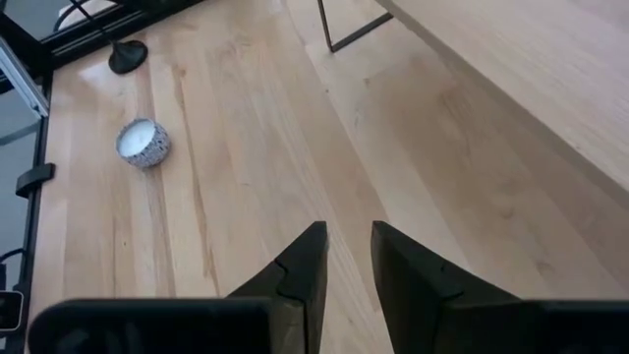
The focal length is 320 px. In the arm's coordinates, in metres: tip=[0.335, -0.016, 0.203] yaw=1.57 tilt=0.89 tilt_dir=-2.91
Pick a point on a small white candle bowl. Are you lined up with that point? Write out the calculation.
Small white candle bowl: at (142, 142)
Going straight down, the gripper lands at: (389, 306)
Error right in the picture ≈ -0.275 m
Error up in the picture ≈ 0.192 m
Picture right, in the arm's axes = (cos(yaw), sin(yaw)) = (cos(1.57), sin(1.57)) = (0.001, 1.000)
Picture up, in the arm's axes = (-sin(yaw), cos(yaw)) = (-1.000, 0.001)
Move = error right × picture right + error up × picture up = -0.275 × (0.001, 1.000) + 0.192 × (-1.000, 0.001) = (-0.192, -0.275) m
Target = tip + move = (0.335, -0.016) + (-0.192, -0.275) = (0.143, -0.291) m
Length of the move = √((-0.192)² + (-0.275)²) = 0.335 m
Lined up (within 0.02 m)? 0.335 ≥ 0.02, so no
